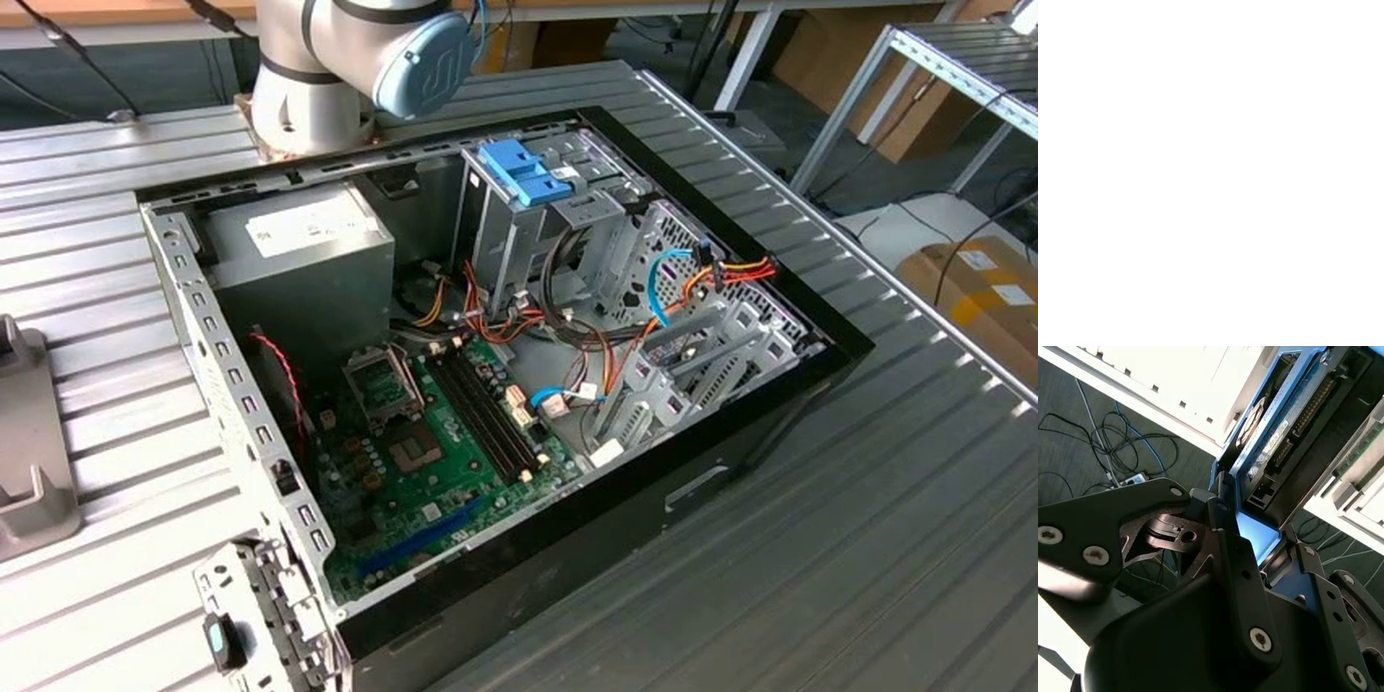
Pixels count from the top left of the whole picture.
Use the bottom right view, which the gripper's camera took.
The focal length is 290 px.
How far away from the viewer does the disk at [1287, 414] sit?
Around 0.132 m.
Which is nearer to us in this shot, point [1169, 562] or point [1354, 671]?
Point [1354, 671].
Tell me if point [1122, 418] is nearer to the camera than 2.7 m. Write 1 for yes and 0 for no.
1
